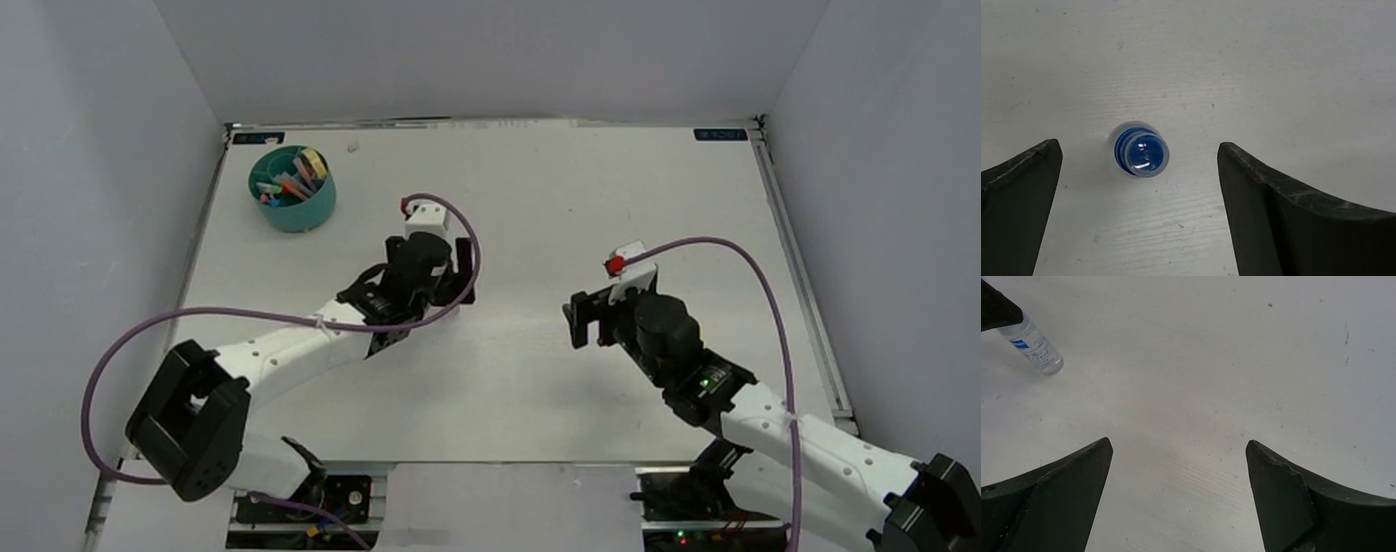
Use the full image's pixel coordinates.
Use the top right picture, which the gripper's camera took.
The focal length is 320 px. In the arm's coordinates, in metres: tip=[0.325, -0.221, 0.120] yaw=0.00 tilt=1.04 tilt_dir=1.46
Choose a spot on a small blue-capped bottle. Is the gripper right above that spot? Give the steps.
Small blue-capped bottle: at (1141, 151)
Spot straight below the gripper: (1137, 148)
Offset right in the image: about -0.003 m
Offset up in the image: about -0.001 m
Image right, in the arm's axes = (cos(yaw), sin(yaw)) = (cos(0.00), sin(0.00)) = (1.000, 0.000)
Image up, in the arm's axes = (-sin(yaw), cos(yaw)) = (0.000, 1.000)
Move = offset right * image right + offset up * image up = -0.003 * (1.000, 0.000) + (-0.001) * (0.000, 1.000) = (-0.003, -0.001) m
Target = tip + move = (0.325, -0.221) + (-0.003, -0.001) = (0.322, -0.222) m
Length of the move = sqrt((-0.003)^2 + (-0.001)^2) = 0.003 m
Lined up (within 0.02 m)? 0.003 < 0.02, so yes
